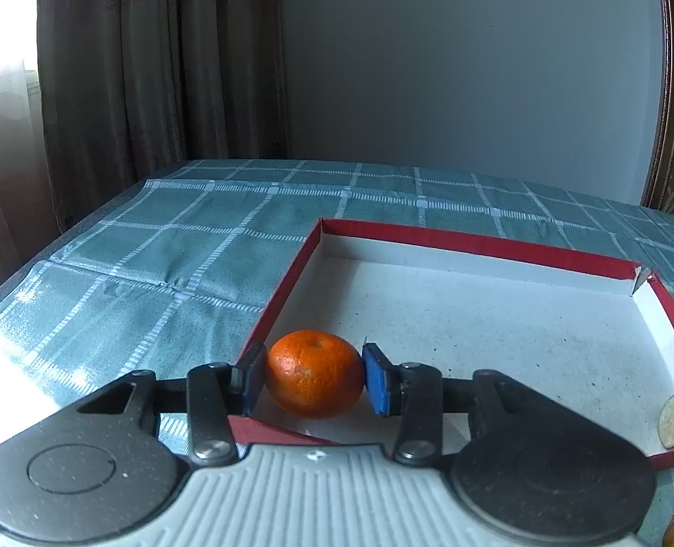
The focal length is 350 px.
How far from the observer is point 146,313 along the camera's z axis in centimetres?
22.8

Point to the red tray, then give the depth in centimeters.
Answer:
[479,241], 26.5 centimeters

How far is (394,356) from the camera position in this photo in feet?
0.67

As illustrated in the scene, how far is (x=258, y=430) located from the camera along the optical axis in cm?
12.6

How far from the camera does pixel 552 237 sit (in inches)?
13.50

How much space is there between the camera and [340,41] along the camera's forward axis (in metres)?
0.94

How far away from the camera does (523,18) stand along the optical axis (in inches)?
27.14

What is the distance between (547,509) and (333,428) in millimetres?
129

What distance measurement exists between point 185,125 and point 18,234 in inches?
19.84

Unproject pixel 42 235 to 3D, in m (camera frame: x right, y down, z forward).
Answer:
(-0.598, -0.075, 0.522)

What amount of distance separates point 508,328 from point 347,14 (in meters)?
1.08

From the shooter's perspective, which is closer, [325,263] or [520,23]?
[325,263]

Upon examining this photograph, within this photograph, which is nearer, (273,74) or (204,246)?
(204,246)

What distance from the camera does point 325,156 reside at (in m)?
1.18

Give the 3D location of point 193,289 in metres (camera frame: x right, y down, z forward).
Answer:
(-0.111, 0.012, 0.256)

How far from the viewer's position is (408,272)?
0.27 metres

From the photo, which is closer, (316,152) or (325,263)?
(325,263)

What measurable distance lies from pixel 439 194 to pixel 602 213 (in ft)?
0.94
